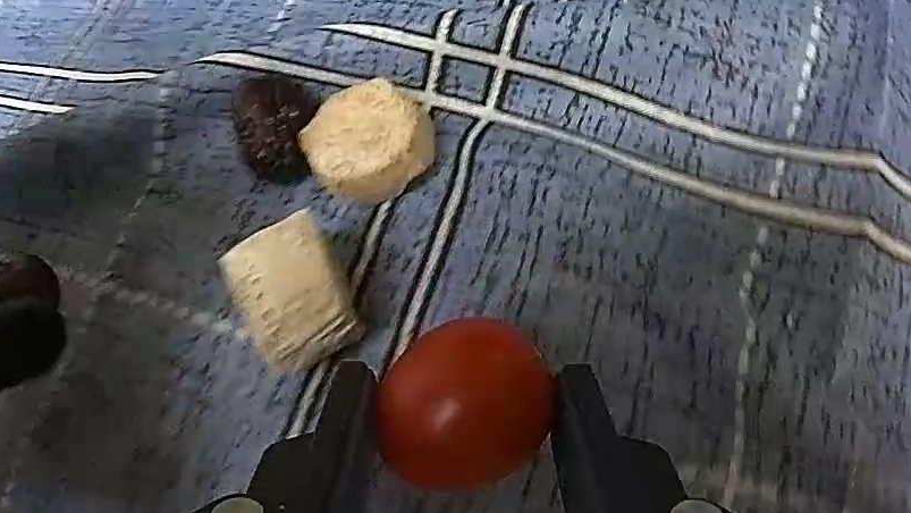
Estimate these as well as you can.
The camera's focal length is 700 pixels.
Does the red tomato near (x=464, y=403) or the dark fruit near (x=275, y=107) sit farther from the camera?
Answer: The dark fruit.
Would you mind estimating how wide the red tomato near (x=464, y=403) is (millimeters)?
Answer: About 29mm.
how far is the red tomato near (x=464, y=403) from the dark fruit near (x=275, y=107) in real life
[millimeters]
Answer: About 92mm.
